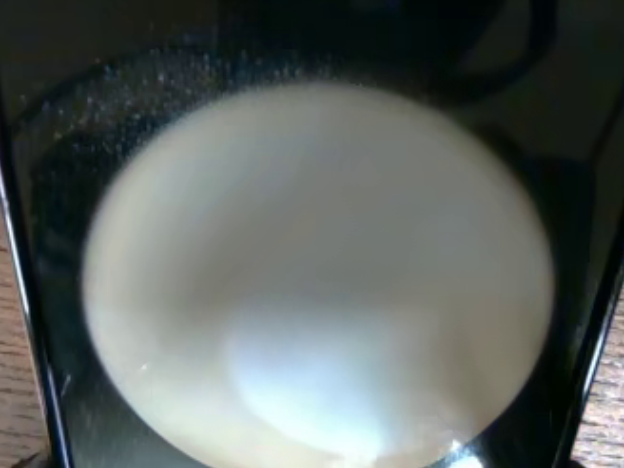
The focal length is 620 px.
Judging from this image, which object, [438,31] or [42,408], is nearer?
[438,31]

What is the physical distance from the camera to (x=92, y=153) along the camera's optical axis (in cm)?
6.8

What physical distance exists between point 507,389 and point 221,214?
0.142 feet

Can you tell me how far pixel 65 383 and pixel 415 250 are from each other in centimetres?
4.9

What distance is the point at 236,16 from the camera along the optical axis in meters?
0.06

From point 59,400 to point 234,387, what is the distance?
0.02 meters

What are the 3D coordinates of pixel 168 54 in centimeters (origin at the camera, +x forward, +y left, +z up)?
(6.5, 1.5, 1.8)

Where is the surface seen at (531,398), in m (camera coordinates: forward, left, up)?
(0.081, -0.029, -0.022)

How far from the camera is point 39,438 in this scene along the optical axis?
0.09 m

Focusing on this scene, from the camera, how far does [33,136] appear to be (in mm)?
68

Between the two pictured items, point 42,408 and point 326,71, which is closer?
point 326,71

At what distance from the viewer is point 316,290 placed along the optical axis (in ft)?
0.24

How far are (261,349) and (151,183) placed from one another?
2.4cm

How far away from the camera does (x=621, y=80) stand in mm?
66

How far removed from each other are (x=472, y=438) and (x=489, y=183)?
0.119ft

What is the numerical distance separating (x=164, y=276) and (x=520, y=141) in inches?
1.70

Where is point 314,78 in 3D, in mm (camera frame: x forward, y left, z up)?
(66, 0, 16)

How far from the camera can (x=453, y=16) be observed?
0.06m

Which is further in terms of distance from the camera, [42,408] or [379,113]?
[42,408]

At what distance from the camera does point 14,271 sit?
3.25 inches

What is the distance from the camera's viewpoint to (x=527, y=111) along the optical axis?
0.07 metres
